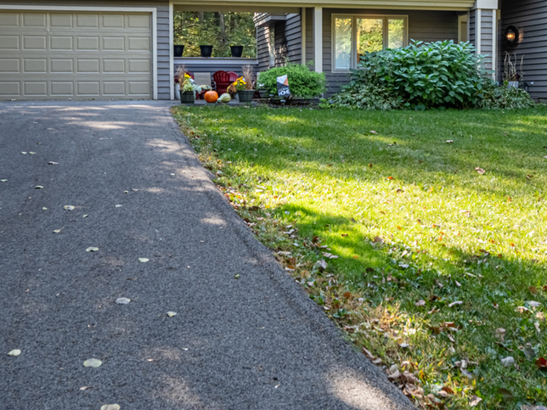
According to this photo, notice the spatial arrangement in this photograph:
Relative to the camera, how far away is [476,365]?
3047 mm

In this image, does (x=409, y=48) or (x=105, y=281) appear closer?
(x=105, y=281)

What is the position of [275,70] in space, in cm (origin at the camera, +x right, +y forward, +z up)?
(5, 1331, 286)

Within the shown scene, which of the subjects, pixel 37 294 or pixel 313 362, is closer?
pixel 313 362

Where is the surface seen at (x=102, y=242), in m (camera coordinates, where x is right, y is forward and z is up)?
(-1.20, 4.56, -0.24)

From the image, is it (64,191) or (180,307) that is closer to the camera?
(180,307)

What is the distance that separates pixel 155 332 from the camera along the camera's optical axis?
331cm

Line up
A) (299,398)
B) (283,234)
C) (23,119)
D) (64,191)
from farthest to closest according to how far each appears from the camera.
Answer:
(23,119)
(64,191)
(283,234)
(299,398)

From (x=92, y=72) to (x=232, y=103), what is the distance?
3278 mm

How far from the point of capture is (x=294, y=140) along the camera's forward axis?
26.9 feet

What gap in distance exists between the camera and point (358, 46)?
16.3m

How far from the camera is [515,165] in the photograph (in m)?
7.04

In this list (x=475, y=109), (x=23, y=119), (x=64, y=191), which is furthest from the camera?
(x=475, y=109)

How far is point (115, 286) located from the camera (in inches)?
151

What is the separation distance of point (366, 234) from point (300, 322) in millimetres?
1416

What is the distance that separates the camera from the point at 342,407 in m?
2.73

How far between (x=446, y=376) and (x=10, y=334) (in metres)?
2.07

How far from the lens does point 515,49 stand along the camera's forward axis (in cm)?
1672

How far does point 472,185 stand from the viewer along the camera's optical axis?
6.14 meters

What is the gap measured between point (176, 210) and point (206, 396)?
2681 millimetres

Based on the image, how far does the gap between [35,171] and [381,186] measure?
341 centimetres

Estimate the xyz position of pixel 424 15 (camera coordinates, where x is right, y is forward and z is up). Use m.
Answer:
(3.95, 16.33, 4.98)

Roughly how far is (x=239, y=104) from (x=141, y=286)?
915 centimetres
